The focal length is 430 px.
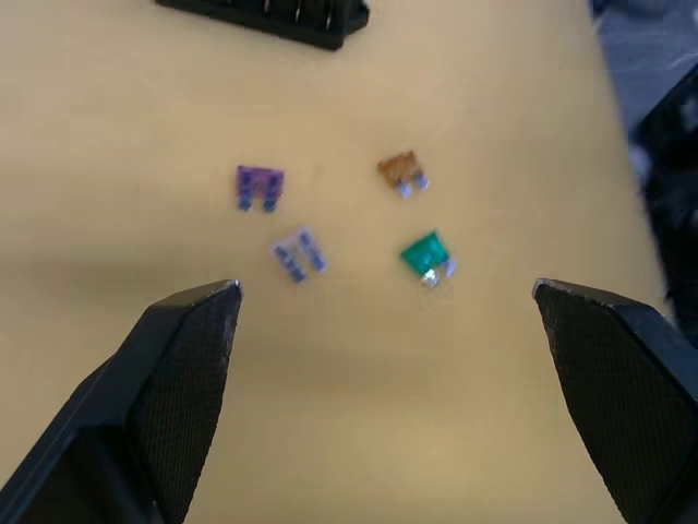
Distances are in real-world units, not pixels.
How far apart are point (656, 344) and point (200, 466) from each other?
0.077 metres

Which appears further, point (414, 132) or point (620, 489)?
point (414, 132)

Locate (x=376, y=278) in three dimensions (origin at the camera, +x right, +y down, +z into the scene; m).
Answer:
(0.010, 0.007, 0.166)

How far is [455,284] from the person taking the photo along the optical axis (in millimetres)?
168

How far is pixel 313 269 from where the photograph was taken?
0.164 metres

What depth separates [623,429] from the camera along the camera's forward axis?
0.230 ft

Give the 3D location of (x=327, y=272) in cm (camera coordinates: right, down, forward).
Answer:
(-0.8, 0.5, 16.4)

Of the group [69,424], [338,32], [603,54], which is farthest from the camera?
[603,54]

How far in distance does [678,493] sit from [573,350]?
0.029 m

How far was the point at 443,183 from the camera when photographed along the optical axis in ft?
0.624

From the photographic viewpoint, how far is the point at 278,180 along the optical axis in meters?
0.177

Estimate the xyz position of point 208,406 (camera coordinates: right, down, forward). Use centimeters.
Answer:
(-2.6, 2.7, 7.8)

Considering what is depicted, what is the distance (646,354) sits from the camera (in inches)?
2.52

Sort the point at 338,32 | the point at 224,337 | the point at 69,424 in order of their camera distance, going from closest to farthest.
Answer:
the point at 69,424
the point at 224,337
the point at 338,32

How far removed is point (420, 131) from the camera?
0.201 m

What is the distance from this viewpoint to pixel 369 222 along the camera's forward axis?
0.580ft

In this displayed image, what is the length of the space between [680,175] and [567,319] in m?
0.169

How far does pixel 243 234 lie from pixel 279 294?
0.095ft

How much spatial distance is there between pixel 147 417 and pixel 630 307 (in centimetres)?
7.9

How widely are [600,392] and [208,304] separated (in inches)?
2.89

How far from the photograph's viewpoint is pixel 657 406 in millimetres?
62

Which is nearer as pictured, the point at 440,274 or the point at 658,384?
the point at 658,384

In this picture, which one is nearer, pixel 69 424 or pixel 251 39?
pixel 69 424
